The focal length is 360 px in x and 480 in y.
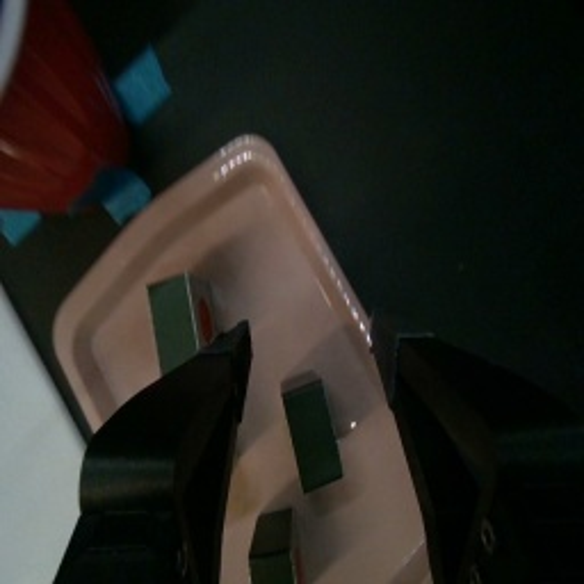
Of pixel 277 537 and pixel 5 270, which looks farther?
pixel 5 270

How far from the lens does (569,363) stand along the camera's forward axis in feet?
0.66

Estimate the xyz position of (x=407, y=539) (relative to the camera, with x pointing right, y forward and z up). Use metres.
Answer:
(0.063, 0.197, -0.103)

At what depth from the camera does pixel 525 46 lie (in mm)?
211

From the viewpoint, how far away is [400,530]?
7.76 inches

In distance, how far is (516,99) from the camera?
0.21m

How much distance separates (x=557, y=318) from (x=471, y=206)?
0.07 meters

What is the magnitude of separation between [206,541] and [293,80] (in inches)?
7.30

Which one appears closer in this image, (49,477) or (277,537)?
(277,537)

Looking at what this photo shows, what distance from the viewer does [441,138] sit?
20.8 cm

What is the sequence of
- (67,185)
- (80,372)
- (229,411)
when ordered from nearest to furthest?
(229,411), (67,185), (80,372)

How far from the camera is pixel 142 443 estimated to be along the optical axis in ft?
0.24

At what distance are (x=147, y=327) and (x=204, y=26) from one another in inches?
5.46

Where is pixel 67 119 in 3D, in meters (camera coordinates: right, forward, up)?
(-0.092, 0.143, 0.053)

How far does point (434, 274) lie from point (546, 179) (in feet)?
0.26

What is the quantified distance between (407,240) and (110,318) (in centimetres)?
17.4

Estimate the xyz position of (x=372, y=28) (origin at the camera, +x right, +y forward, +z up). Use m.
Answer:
(0.047, 0.212, 0.119)

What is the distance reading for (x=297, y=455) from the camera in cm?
18.0

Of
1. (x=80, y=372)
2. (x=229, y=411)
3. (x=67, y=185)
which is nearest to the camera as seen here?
(x=229, y=411)

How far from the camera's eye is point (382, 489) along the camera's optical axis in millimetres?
198

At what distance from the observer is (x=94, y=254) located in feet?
0.68

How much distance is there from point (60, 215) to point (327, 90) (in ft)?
0.55

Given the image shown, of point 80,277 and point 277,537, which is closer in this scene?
point 277,537
